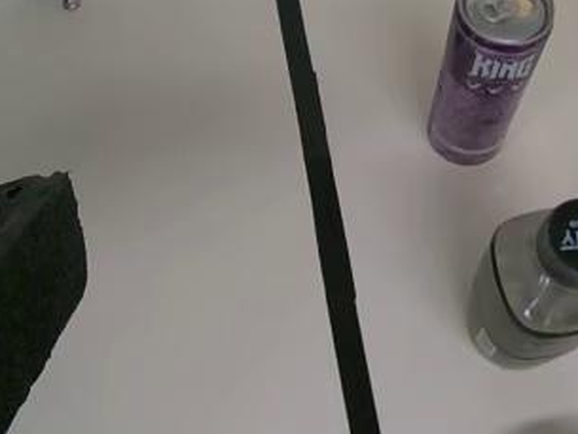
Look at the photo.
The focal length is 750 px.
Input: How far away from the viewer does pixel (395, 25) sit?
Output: 57.3 centimeters.
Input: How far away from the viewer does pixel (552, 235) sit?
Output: 33.1 centimeters.
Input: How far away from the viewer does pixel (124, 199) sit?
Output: 53.3 centimeters.
